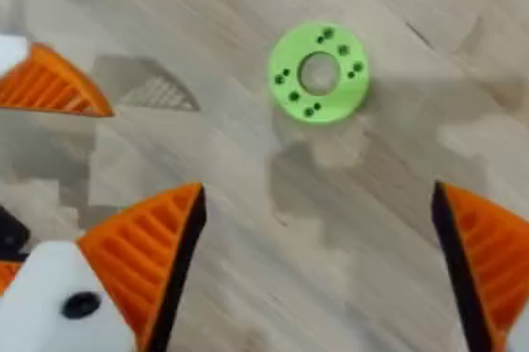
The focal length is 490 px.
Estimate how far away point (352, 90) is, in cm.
43.0
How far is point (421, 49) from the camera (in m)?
0.442
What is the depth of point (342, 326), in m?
0.483
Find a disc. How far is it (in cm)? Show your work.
Location: (318, 71)
Opposite edges: (318, 22), (318, 122)
Span in the image = 122 − 22 = 100 px
Physical span ≈ 8.6 cm
Depth = focal length × physical span ÷ span in the image = 490 × 8.6 ÷ 100 = 42.1 cm
